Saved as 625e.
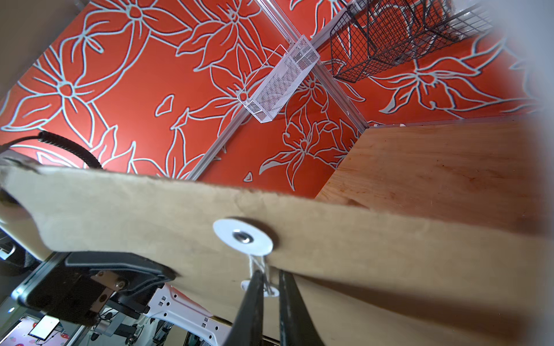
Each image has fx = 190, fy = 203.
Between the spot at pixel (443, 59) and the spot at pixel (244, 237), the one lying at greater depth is the spot at pixel (443, 59).
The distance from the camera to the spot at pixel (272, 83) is 0.574 m.
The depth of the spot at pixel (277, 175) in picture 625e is 0.789 m.
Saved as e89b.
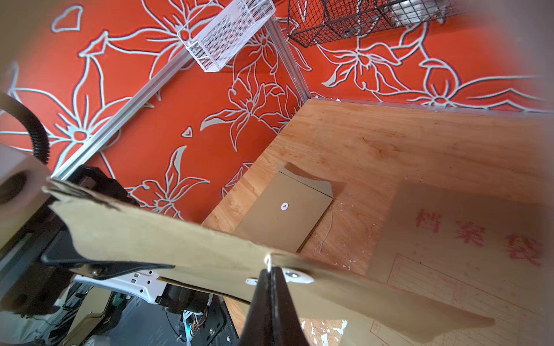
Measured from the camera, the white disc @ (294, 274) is 0.109 m away.
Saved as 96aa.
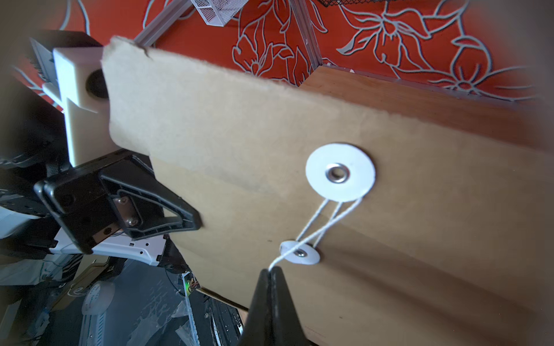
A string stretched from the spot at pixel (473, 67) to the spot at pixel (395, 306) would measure 0.592 m.
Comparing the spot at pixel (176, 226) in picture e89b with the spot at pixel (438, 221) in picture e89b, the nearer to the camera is the spot at pixel (176, 226) in picture e89b.
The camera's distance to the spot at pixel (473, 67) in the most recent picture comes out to 0.444 m.
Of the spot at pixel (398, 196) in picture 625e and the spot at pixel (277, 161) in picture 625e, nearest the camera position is the spot at pixel (398, 196) in picture 625e.
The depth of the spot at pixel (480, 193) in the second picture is 0.350 m.
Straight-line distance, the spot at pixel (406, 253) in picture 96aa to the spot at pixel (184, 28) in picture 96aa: 0.706 m.
